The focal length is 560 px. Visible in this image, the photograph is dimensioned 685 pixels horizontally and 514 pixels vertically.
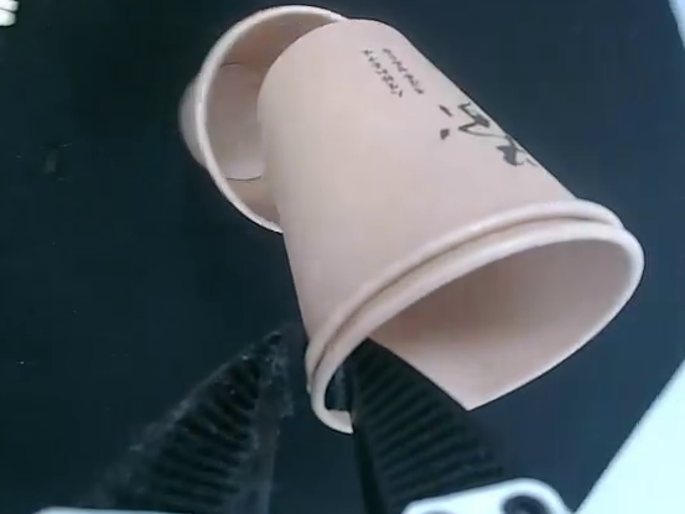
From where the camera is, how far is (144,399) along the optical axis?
0.280 m

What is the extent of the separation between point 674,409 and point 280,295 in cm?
38.2

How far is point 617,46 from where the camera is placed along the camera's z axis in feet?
1.152

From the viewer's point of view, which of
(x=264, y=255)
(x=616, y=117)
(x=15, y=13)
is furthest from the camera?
(x=616, y=117)

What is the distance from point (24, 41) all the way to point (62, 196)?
61mm

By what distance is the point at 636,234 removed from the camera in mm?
404

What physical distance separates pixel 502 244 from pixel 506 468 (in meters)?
0.040

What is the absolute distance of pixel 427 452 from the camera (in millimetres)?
90

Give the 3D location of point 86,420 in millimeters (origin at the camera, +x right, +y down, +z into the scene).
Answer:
(-121, 77, 272)

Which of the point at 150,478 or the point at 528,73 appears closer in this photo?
the point at 150,478

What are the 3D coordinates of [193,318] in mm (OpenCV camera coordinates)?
(-73, 31, 281)

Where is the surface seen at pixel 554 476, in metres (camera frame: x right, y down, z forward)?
(0.167, 0.173, 0.432)

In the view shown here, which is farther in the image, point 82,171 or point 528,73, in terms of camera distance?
point 528,73

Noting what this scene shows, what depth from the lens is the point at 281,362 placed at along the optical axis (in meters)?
0.116

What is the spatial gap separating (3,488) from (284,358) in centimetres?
22.1

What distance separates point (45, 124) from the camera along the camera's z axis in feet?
0.769

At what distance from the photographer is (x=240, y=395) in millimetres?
105

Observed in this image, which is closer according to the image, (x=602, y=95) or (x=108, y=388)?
(x=108, y=388)

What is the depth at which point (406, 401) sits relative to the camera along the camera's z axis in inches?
4.04

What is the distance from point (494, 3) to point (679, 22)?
15.7 centimetres

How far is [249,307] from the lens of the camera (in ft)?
0.956

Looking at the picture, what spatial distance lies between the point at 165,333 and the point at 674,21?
0.376m

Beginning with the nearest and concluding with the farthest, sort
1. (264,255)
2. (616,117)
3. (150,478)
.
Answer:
(150,478) → (264,255) → (616,117)
